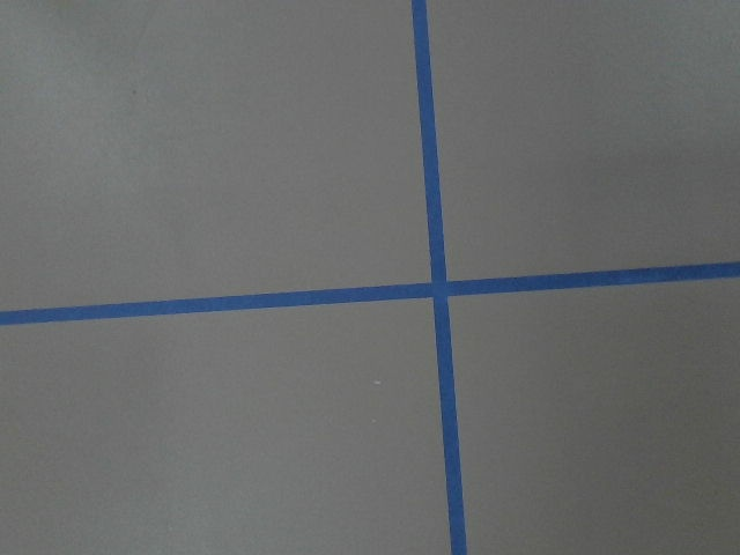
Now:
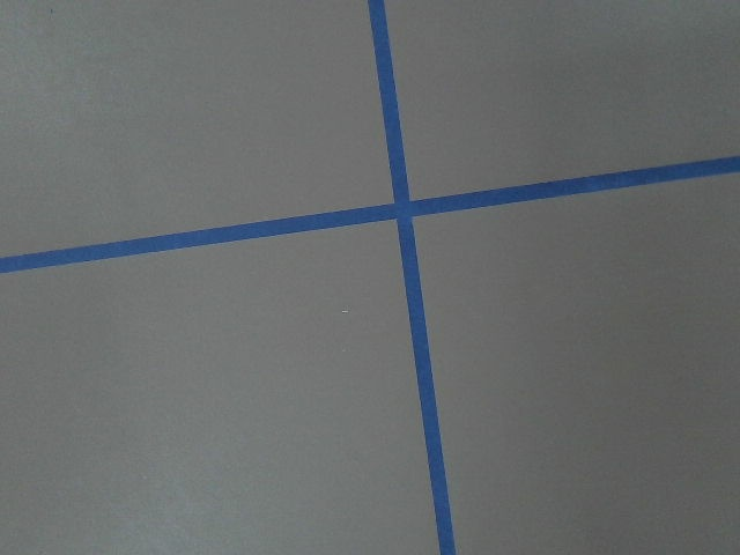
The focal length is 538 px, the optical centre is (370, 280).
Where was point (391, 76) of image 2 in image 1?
[435, 166]
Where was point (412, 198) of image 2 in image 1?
[449, 279]
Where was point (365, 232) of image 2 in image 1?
[402, 308]
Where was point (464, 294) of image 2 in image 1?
[494, 374]
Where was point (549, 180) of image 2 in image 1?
[582, 271]
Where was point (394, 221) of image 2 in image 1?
[431, 299]
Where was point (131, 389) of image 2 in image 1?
[167, 442]
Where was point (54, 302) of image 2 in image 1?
[106, 353]
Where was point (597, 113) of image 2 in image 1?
[630, 211]
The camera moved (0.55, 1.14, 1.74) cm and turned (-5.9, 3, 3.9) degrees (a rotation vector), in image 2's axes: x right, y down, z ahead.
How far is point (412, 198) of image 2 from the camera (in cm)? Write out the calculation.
In image 1: (449, 279)
Lens distortion: small
Without the rotation = (449, 279) rotated by (5.9, -3, -3.9) degrees = (419, 219)
Parallax in y = 219 - 198 = 21 px
Pixels from centre = 219 - 280 = -61 px
Depth = (focal length * move down - pixels from centre * move ahead) / parallax = (538 * 1.14 - (-61) * 1.74) / 21 = (613.32 - (-106.14)) / 21 = 719.46 / 21 = 34.3 cm
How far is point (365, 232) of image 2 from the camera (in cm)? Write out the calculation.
In image 1: (402, 308)
Lens distortion: small
Without the rotation = (402, 308) rotated by (5.9, -3, -3.9) degrees = (374, 251)
Parallax in y = 251 - 232 = 19 px
Pixels from centre = 251 - 280 = -29 px
Depth = (focal length * move down - pixels from centre * move ahead) / parallax = (538 * 1.14 - (-29) * 1.74) / 19 = (613.32 - (-50.46)) / 19 = 663.78 / 19 = 34.9 cm
